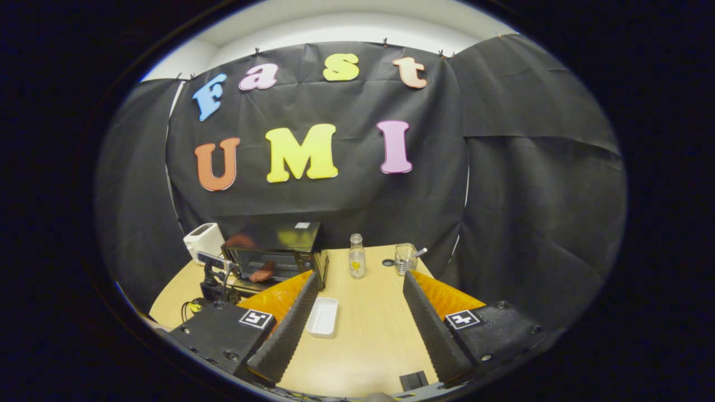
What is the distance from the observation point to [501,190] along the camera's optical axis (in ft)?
2.187

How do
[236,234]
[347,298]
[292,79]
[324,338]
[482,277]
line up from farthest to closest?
[482,277] > [292,79] > [236,234] > [347,298] > [324,338]

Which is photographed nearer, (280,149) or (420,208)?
(280,149)

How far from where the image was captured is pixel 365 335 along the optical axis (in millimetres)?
351

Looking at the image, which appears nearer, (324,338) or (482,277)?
(324,338)

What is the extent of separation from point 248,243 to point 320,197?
1.393ft

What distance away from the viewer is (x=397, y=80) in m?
0.716

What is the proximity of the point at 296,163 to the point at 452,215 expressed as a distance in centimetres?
91.1

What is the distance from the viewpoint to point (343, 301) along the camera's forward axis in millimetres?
492

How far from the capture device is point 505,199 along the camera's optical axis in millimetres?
650

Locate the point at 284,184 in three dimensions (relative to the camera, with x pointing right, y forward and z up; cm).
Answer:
(-36.1, 79.6, 11.8)

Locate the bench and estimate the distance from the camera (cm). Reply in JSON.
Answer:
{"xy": [368, 335], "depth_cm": 35.1}

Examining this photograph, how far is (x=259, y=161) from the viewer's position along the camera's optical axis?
746 mm

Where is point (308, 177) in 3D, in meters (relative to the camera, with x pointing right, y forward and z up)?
(-0.239, 0.805, 0.152)

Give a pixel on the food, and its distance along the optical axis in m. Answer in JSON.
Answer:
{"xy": [261, 273], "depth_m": 0.552}

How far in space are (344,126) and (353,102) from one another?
156 mm

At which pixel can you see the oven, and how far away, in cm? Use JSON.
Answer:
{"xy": [276, 251], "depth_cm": 47.5}

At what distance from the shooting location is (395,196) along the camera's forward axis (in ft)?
2.899

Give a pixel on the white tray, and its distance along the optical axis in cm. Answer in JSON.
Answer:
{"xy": [324, 317], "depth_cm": 41.0}

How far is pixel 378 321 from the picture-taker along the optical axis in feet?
1.313

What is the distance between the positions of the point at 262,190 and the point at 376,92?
796mm
